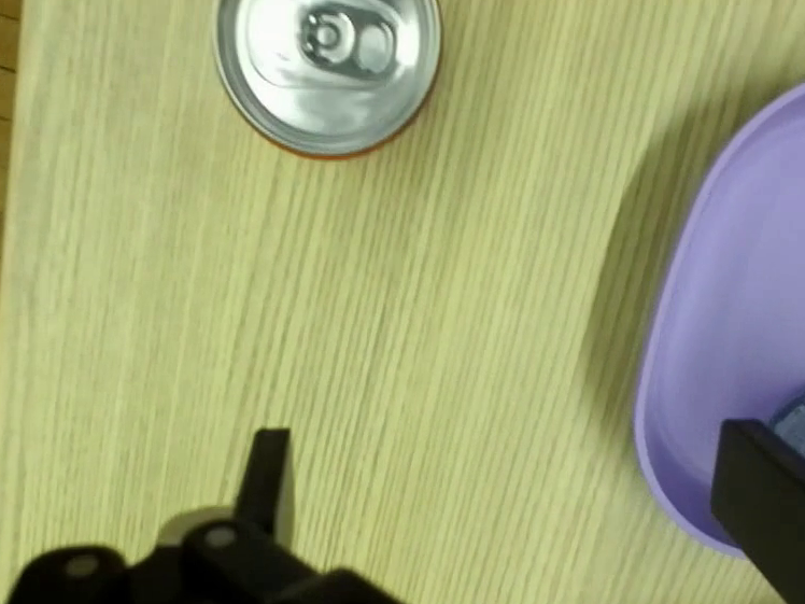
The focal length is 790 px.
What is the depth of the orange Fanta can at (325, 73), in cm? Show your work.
Actual span ≈ 5.3 cm
Edge pixels: (220, 73), (435, 73)
Span in pixels = 435 - 220 = 215 px
Distance from the camera = focal length * actual span / span in pixels = 790 * 5.3 / 215 = 19.5 cm
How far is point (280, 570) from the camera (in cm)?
10.4
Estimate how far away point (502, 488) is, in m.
0.329
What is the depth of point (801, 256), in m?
0.300
